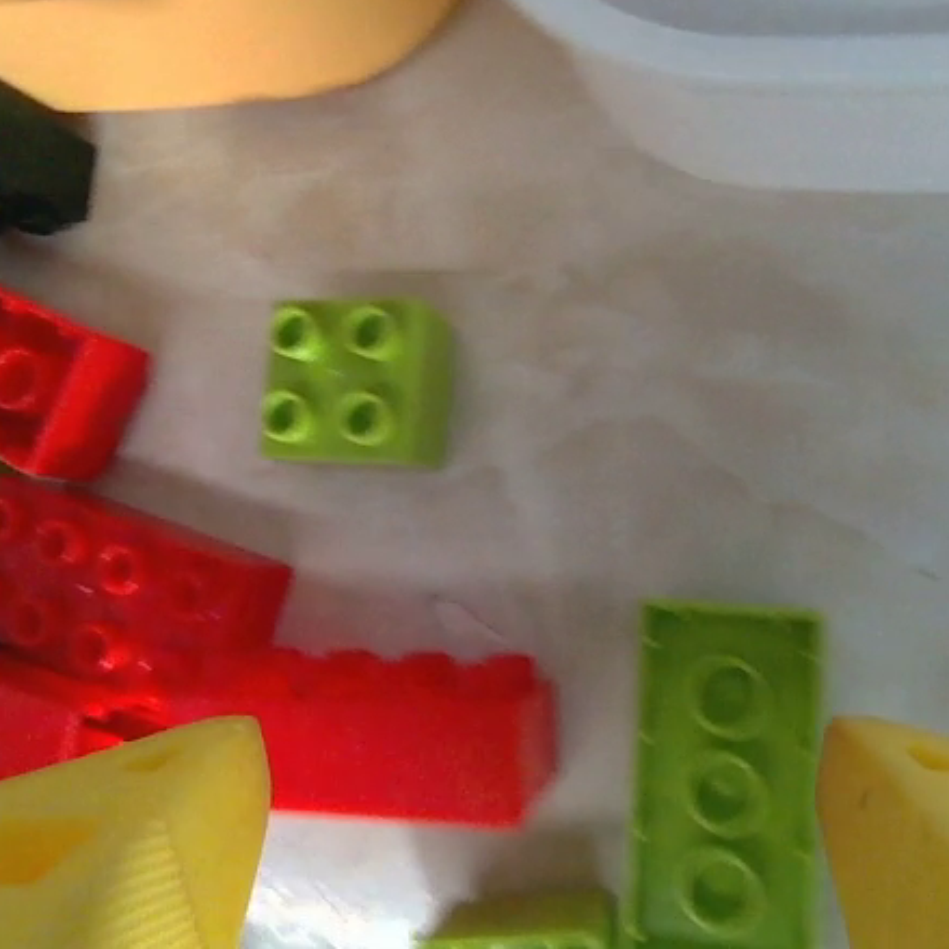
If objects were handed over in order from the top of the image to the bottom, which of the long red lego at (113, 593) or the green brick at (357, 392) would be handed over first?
The green brick.
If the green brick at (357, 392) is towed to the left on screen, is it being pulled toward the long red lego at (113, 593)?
Yes.
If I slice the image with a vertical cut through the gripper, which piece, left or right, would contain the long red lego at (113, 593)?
Left.
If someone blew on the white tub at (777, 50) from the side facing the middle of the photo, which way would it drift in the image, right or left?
Right.
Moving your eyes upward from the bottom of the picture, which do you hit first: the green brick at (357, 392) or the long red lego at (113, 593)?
The long red lego.
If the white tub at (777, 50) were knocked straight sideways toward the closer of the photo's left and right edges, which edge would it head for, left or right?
Right.
